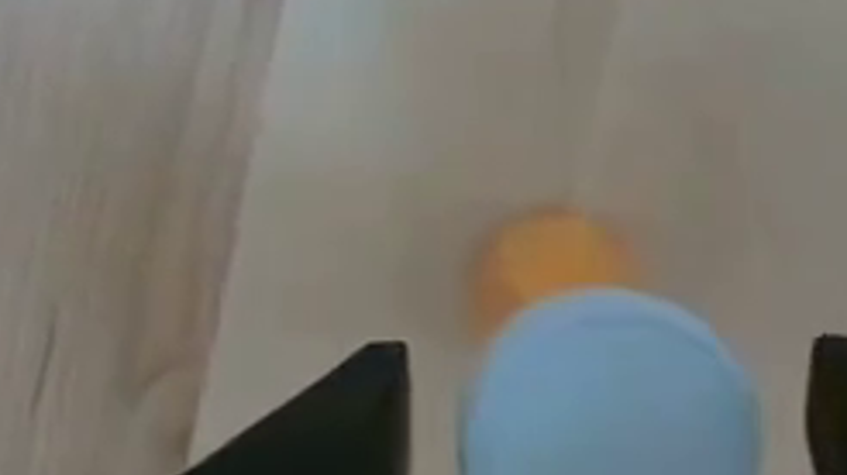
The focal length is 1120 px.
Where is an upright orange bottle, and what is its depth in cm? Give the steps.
Location: (604, 425)
Opposite edges: (466, 402), (759, 402)
Apparent span = 759 - 466 = 293 px
Real span: about 2.5 cm
Distance from the camera = focal length * real span / apparent span = 1120 * 2.5 / 293 = 9.6 cm
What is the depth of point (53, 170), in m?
0.151
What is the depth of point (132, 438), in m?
0.157
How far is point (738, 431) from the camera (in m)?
0.095
